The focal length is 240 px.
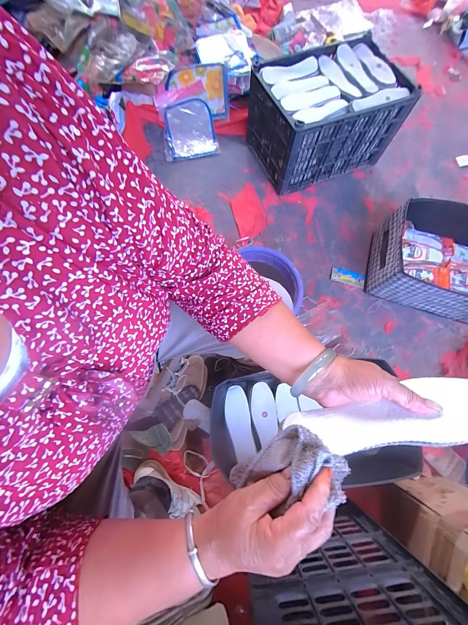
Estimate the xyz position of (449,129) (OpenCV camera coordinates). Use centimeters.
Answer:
(103.3, -87.4, 116.9)

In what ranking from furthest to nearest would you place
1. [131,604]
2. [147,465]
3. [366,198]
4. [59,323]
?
[366,198] → [147,465] → [131,604] → [59,323]

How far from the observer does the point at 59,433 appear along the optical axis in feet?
0.746

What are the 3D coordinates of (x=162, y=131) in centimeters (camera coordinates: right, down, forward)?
(-33.4, -84.5, 113.8)

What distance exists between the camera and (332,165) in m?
0.992

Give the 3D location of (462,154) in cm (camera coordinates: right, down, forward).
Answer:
(105.9, -73.3, 113.2)

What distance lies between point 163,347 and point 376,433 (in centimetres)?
33.6

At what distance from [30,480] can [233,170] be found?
1195mm

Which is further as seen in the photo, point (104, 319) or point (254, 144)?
point (254, 144)

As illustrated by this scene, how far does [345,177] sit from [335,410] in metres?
1.107

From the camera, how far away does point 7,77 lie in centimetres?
13.7

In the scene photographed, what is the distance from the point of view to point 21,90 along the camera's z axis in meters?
0.141

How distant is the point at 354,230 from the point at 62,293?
1.037 metres

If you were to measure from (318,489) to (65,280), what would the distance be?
0.273 meters

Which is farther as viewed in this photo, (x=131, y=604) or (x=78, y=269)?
(x=131, y=604)

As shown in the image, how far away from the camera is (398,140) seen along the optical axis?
1112 mm

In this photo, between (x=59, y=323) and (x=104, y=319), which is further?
(x=104, y=319)

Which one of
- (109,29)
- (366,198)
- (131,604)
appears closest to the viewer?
(131,604)

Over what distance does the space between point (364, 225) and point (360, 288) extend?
0.879 ft

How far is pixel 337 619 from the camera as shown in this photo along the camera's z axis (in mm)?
318

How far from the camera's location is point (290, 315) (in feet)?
1.012

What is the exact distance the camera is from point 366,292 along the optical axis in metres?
0.894

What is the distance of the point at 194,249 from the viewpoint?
0.279 metres
